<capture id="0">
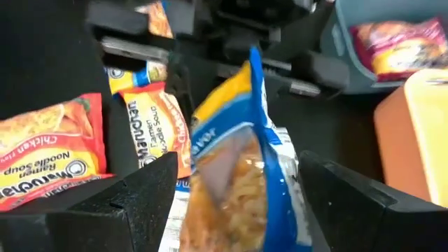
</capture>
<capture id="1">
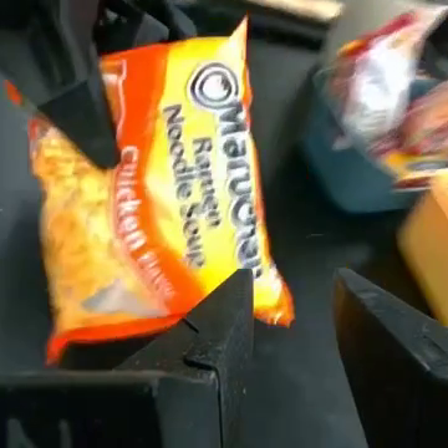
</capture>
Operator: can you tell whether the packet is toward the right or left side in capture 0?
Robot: Left.
